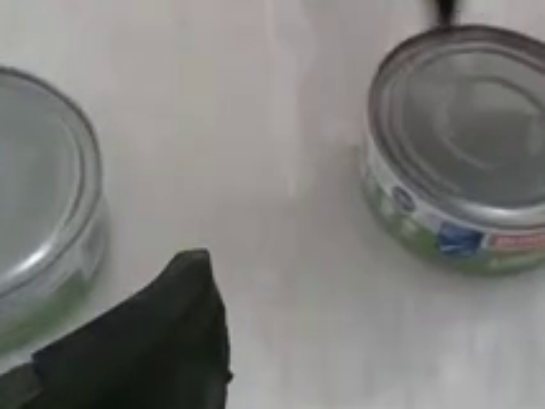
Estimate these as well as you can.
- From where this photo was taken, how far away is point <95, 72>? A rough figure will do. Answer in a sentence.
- Along the camera's viewing axis, point <95, 72> is 32 cm out.
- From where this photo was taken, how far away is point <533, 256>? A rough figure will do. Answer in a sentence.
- Along the camera's viewing axis, point <533, 256> is 27 cm out.
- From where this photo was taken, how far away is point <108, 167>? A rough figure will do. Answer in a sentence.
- Along the camera's viewing axis, point <108, 167> is 29 cm out.
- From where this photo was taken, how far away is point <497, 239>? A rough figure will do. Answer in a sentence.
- Along the camera's viewing axis, point <497, 239> is 25 cm out.
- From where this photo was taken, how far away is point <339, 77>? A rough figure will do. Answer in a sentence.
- Along the camera's viewing axis, point <339, 77> is 32 cm out.
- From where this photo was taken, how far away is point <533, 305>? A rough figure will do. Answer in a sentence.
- Along the camera's viewing axis, point <533, 305> is 27 cm out.
